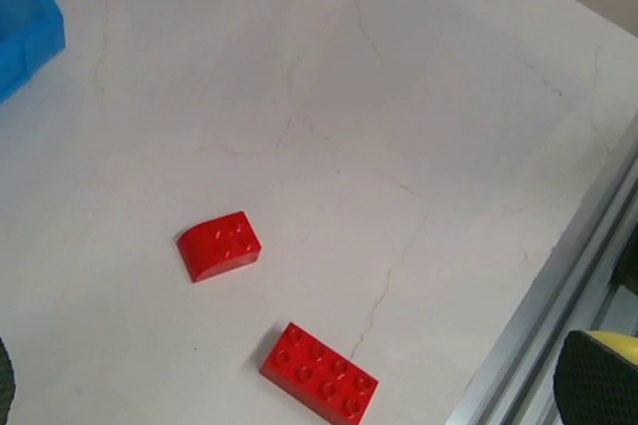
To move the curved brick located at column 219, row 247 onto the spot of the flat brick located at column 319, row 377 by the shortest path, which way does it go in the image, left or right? right
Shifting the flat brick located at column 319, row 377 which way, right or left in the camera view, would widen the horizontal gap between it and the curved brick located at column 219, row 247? right
